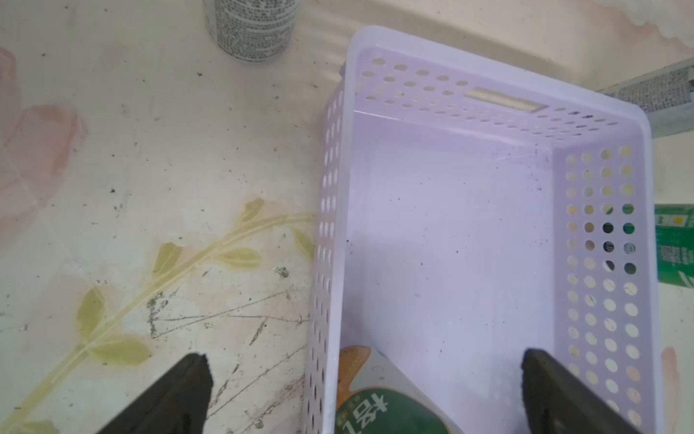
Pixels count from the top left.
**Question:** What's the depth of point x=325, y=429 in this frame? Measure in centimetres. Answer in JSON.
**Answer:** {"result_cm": 16.0}

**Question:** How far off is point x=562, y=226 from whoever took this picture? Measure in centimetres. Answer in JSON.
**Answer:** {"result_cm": 30.4}

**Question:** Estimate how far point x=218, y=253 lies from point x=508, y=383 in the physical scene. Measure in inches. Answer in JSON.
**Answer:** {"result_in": 10.3}

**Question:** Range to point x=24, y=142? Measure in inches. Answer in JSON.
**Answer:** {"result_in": 7.5}

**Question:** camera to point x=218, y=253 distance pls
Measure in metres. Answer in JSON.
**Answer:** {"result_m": 0.221}

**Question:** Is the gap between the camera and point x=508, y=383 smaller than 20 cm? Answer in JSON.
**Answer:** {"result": false}

